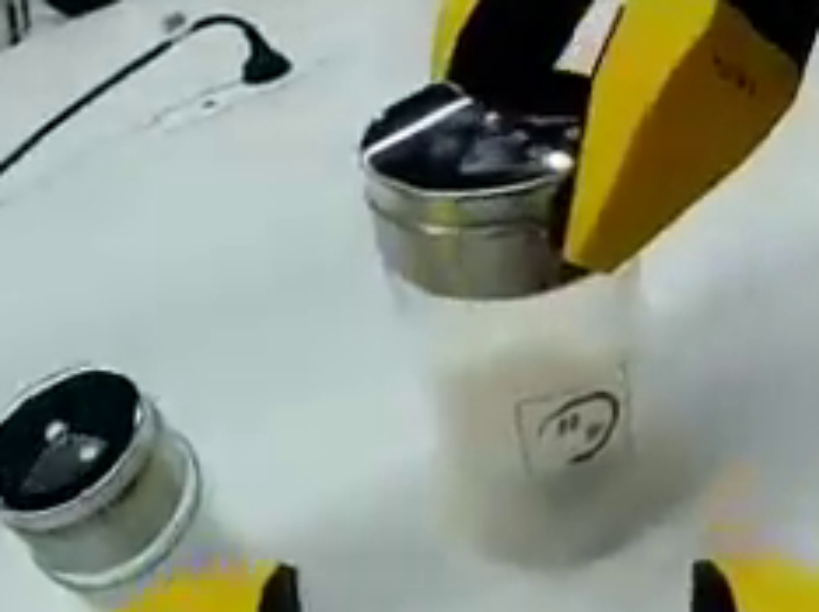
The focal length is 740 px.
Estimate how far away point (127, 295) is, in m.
0.322
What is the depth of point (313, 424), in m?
0.245
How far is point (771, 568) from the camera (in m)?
0.097
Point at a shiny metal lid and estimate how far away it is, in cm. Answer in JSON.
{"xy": [467, 183], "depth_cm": 12.7}
